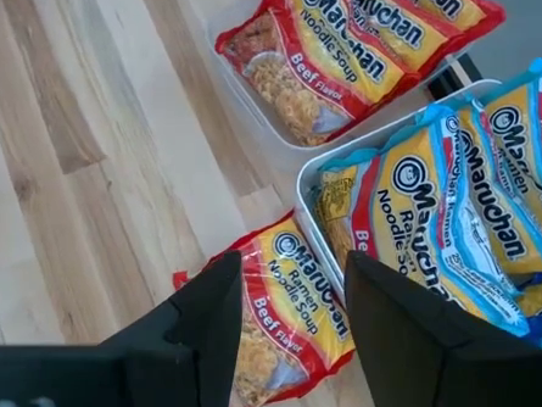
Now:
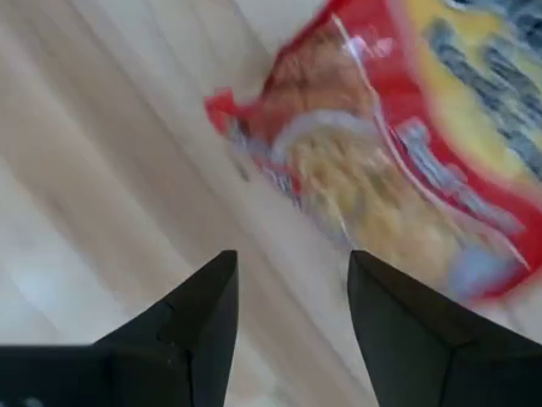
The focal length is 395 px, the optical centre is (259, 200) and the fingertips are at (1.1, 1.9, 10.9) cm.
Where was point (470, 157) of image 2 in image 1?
[283, 317]
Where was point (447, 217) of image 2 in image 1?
[273, 345]
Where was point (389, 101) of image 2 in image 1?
[253, 286]
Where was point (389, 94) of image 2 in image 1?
[253, 284]
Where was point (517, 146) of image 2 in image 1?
[302, 315]
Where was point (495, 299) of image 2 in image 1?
[294, 395]
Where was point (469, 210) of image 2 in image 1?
[282, 342]
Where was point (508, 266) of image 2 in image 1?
[300, 376]
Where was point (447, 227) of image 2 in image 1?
[273, 350]
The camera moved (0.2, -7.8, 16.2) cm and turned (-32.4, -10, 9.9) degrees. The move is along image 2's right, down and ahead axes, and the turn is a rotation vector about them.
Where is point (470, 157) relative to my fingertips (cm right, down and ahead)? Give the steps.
Match in image 1: (283, 317)
Lens distortion: small
Corrected for the turn = (283, 317) rotated by (32.4, 10, -9.9) degrees = (356, 75)
Shift in x = 356 - 470 = -114 px
Pixels from centre = 356 - 259 = 97 px
Depth = (focal length · move right - pixels from centre · move ahead) / shift = (395 · 0.2 - 97 · 16.2) / (-114) = (79 - 1571.4) / (-114) = -1492.4 / (-114) = 13.1 cm
Right of the camera = (x - centre x) · depth / focal length = (470 - 259) · 13.1 / 395 = 7.0 cm
Down from the camera = (y - centre y) · depth / focal length = (157 - 200) · 13.1 / 395 = -1.4 cm
Offset = (right, down, depth) - fingertips = (7.0, -1.4, 13.1) - (1.1, 1.9, 10.9) = (5.9, -3.3, 2.2) cm
Would closing now pinch that exact spot? no
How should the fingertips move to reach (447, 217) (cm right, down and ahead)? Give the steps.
Match in image 1: (273, 345)
Lens distortion: small
Corrected for the turn = (273, 345) rotated by (32.4, 10, -9.9) degrees = (348, 105)
Shift in y = 105 - 217 = -112 px
Pixels from centre = 105 - 200 = -95 px
Depth = (focal length · move down - pixels from centre · move ahead) / shift = (395 · (-7.8) - (-95) · 16.2) / (-112) = (-3081 - (-1539)) / (-112) = -1542 / (-112) = 13.8 cm
Right of the camera = (x - centre x) · depth / focal length = (447 - 259) · 13.8 / 395 = 6.6 cm
Down from the camera = (y - centre y) · depth / focal length = (217 - 200) · 13.8 / 395 = 0.6 cm
Offset = (right, down, depth) - fingertips = (6.6, 0.6, 13.8) - (1.1, 1.9, 10.9) = (5.5, -1.3, 2.9) cm
Would closing now pinch that exact spot? no
